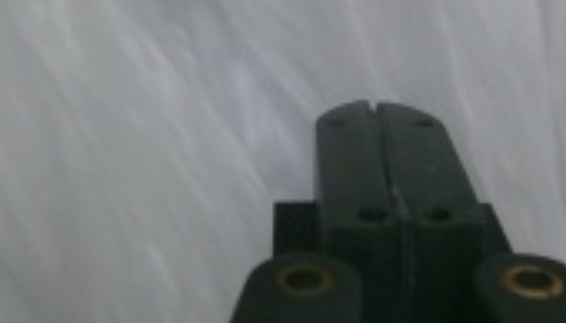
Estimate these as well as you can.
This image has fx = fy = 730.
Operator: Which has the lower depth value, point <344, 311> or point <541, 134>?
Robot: point <344, 311>
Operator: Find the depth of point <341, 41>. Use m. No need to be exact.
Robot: 0.14 m
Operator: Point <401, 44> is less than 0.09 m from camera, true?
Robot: no
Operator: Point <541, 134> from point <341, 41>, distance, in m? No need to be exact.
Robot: 0.04 m
